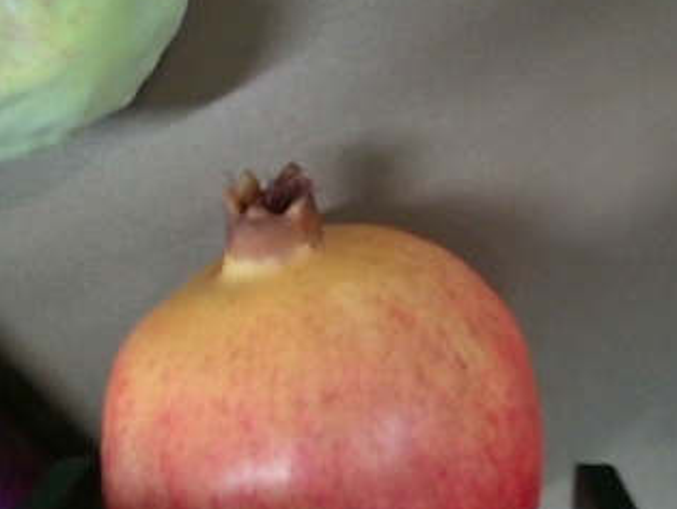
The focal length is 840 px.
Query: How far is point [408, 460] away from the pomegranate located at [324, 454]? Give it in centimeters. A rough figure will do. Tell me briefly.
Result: The distance of point [408, 460] from the pomegranate located at [324, 454] is about 1cm.
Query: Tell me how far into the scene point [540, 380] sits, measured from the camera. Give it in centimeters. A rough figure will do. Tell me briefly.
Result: From the lens, point [540, 380] is about 18cm away.
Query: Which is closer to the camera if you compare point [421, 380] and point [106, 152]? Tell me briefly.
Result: Between point [421, 380] and point [106, 152], the lens is nearest to point [421, 380].
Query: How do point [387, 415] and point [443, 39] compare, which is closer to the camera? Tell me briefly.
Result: Measured from the camera, the closer of point [387, 415] and point [443, 39] is point [387, 415].
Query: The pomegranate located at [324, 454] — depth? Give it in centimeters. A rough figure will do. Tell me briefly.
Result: In this image, the depth of the pomegranate located at [324, 454] is roughly 11cm.
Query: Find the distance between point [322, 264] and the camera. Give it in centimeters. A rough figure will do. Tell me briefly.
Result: From where the picture was taken, point [322, 264] is about 13cm away.
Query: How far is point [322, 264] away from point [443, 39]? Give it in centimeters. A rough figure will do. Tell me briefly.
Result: The real-world distance between point [322, 264] and point [443, 39] is approximately 5cm.
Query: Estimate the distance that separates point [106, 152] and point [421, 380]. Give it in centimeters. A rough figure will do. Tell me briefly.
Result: The Euclidean distance from point [106, 152] to point [421, 380] measures 9cm.
